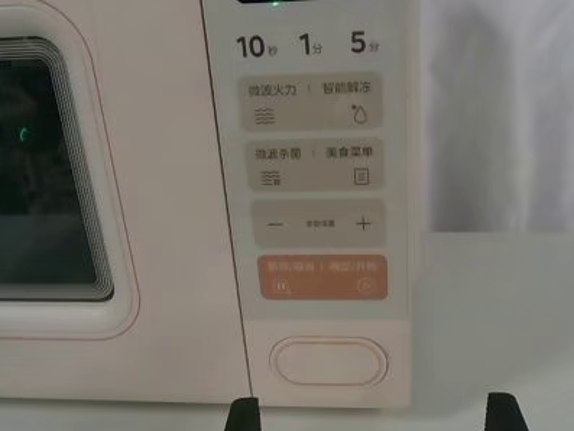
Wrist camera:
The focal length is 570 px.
If you measured the button seen at (304, 360) with a tape, what would you get along its longest side? Roughly is fine. Reply in plain English.
The physical length of the button seen at (304, 360) comes to roughly 6 cm.
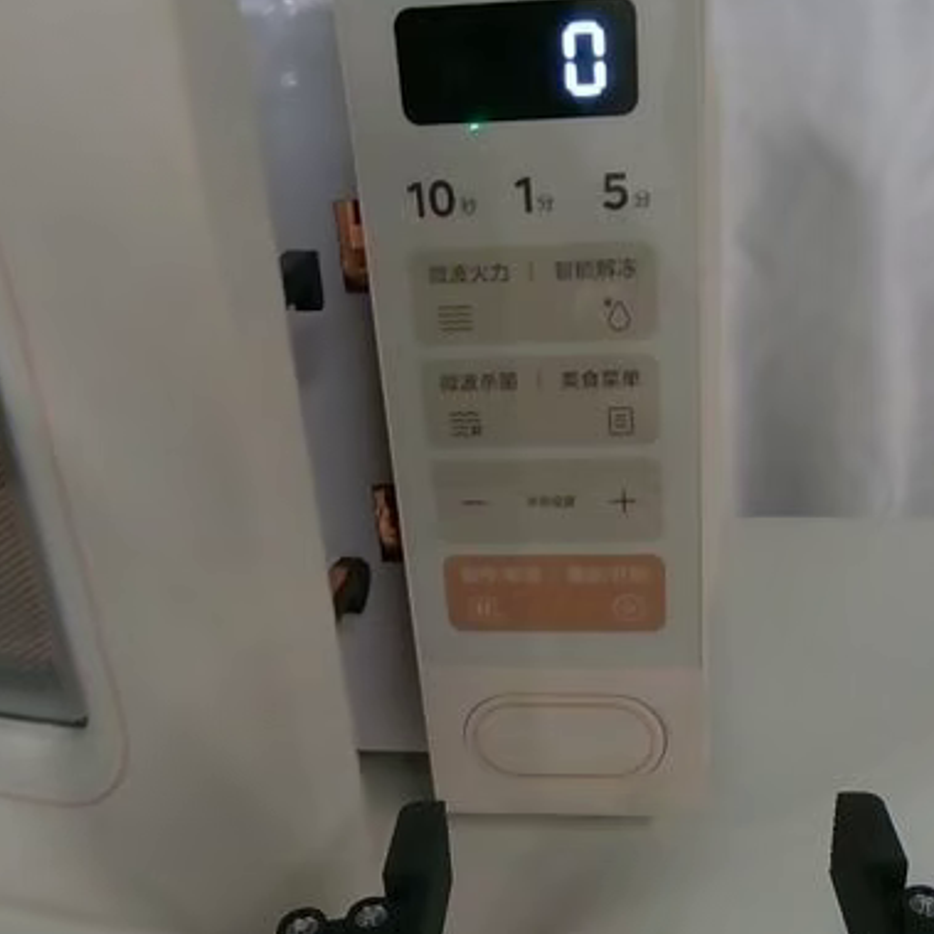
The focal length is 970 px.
If you measured the black display with a tape, what would you get along its longest side? Roughly is fine. Reply in plain English.
The physical length of the black display comes to roughly 5 cm.
